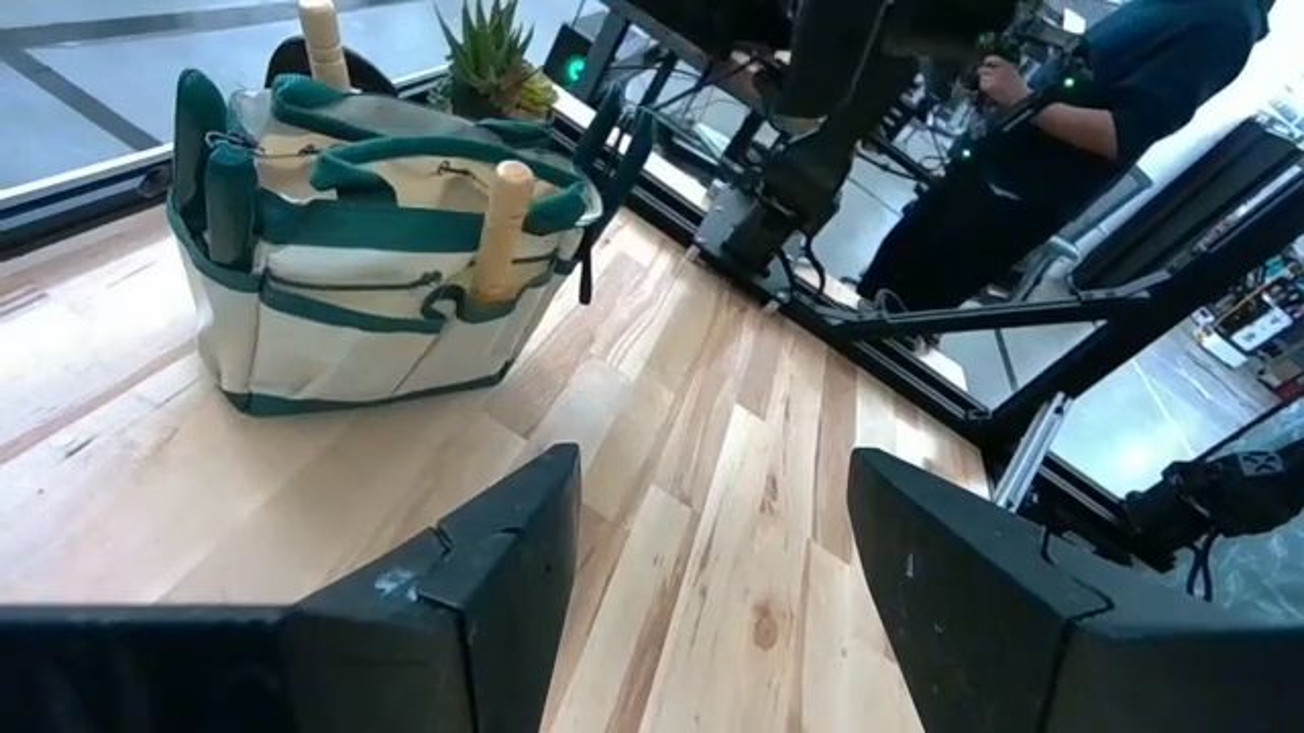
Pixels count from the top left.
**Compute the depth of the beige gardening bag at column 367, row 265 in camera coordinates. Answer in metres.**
0.295 metres

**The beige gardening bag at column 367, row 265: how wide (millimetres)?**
187 millimetres

